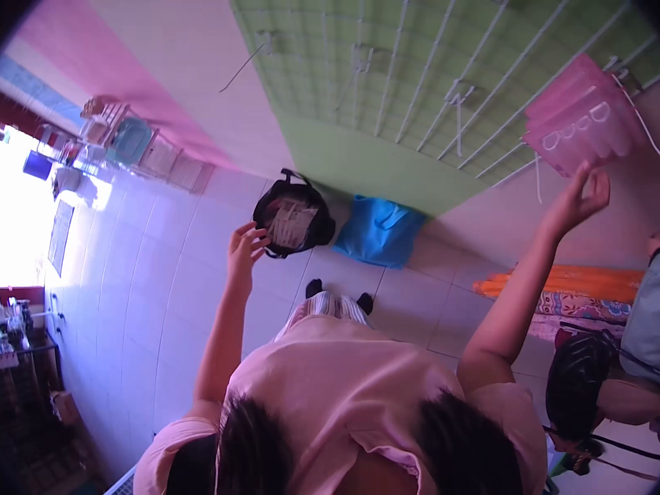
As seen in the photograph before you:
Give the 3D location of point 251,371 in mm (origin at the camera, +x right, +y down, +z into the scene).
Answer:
(-78, 120, 218)

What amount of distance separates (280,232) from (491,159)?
0.996m

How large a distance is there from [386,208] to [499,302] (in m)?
0.816

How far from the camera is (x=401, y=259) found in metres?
1.267

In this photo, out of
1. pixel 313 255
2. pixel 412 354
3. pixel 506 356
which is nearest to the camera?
pixel 412 354

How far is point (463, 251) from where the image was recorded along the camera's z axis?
3.948ft

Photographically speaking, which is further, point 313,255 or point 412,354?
point 313,255

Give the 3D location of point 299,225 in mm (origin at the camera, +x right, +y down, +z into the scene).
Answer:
(-148, -106, 1240)

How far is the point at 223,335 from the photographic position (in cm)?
38.3

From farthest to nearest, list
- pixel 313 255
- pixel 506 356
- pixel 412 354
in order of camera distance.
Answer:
1. pixel 313 255
2. pixel 506 356
3. pixel 412 354

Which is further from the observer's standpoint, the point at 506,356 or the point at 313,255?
the point at 313,255

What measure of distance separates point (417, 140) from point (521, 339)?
19.11 inches

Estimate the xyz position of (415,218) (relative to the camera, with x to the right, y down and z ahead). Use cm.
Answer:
(37.6, -13.1, 107.1)

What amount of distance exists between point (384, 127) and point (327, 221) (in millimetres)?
747

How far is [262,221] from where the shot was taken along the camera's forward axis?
4.180 feet

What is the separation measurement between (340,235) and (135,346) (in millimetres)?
1672

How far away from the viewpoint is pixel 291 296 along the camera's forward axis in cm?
131.0

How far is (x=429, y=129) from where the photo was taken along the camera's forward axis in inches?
19.38

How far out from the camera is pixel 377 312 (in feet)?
4.205

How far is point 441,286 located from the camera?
129.8cm

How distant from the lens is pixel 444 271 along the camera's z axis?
1.294 m

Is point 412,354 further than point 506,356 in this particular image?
No

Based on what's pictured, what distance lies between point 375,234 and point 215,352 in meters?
0.933
